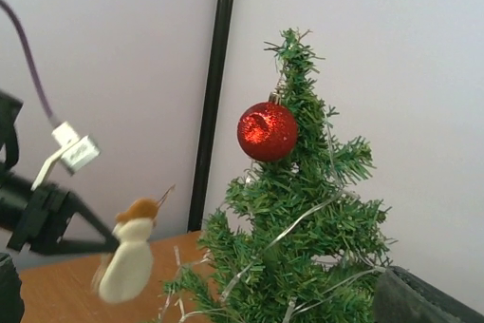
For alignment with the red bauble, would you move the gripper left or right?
right
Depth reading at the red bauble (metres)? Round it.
0.29
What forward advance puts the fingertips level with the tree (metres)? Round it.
0.16
